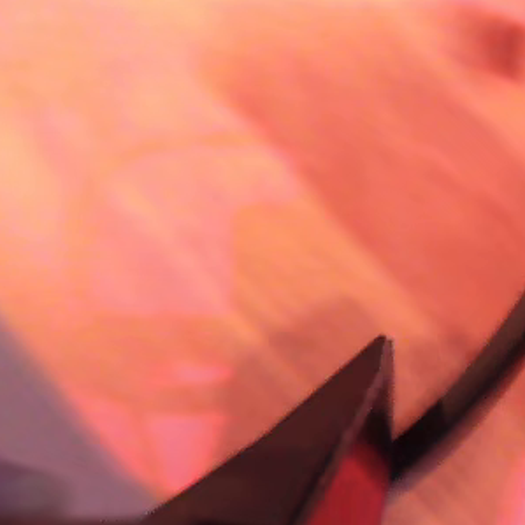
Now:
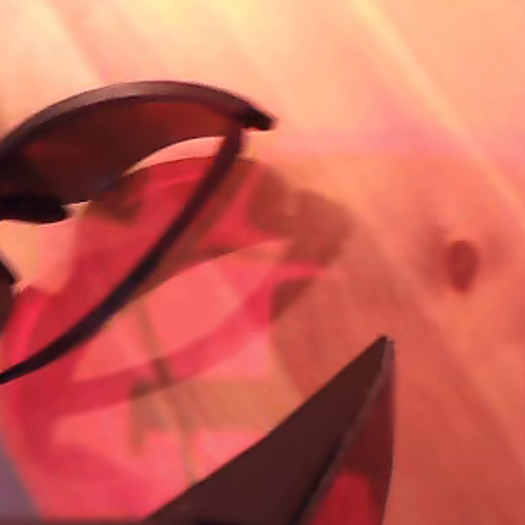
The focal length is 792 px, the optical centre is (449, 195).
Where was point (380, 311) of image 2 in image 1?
[420, 115]
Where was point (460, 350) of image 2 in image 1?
[522, 146]
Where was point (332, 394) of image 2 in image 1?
on the gripper
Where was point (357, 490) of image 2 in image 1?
on the gripper
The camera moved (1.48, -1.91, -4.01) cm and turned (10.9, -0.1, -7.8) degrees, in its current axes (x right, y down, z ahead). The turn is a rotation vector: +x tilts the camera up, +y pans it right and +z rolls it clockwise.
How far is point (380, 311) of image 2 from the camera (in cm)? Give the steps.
Match in image 1: (420, 115)
Lens distortion: small
With the camera's turn undone = (420, 115) rotated by (-10.9, 0.1, 7.8) degrees = (422, 263)
Disparity in y = 263 - 311 = -48 px
Pixels from centre = 263 - 195 = 68 px
Depth = (focal length · move down - pixels from centre · move ahead) / disparity = (792 · (-1.91) - 68 · (-4.01)) / (-48) = (-1512.72 - (-272.68)) / (-48) = -1240.04 / (-48) = 25.8 cm
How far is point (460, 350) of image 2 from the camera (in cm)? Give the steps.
Match in image 1: (522, 146)
Lens distortion: small
With the camera's turn undone = (522, 146) rotated by (-10.9, 0.1, 7.8) degrees = (520, 307)
Disparity in x = 520 - 460 = 60 px
Pixels from centre = 520 - 449 = 71 px
Depth = (focal length · move right - pixels from centre · move ahead) / disparity = (792 · 1.48 - 71 · (-4.01)) / 60 = (1172.16 - (-284.71)) / 60 = 1456.87 / 60 = 24.3 cm
